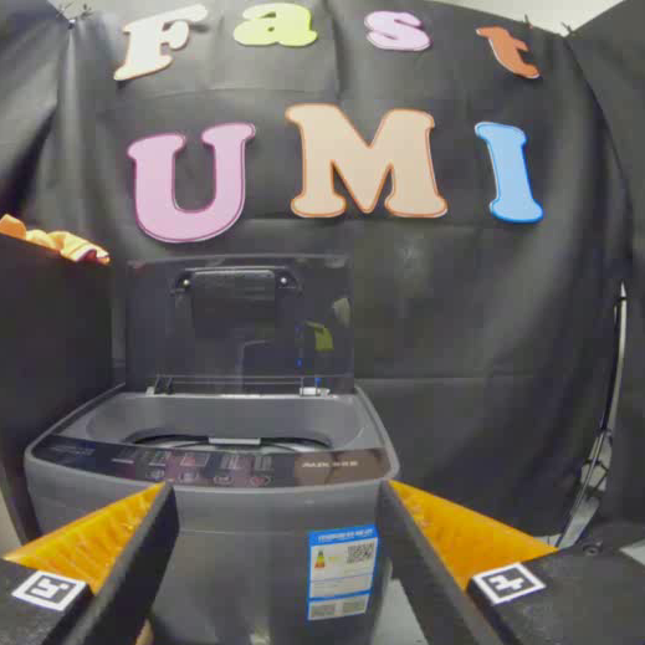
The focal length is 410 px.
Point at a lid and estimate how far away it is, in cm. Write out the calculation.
Position in the image: (239, 318)
Edges: (126, 324), (348, 324)
Apparent span = 348 − 126 = 222 px
True span ≈ 33.9 cm
Distance = focal length × true span ÷ apparent span = 410 × 33.9 ÷ 222 = 62.6 cm
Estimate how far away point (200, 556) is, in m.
0.290
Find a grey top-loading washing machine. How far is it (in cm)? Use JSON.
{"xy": [239, 418], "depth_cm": 56.7}
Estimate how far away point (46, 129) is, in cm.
88.2
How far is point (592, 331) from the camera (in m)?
0.832
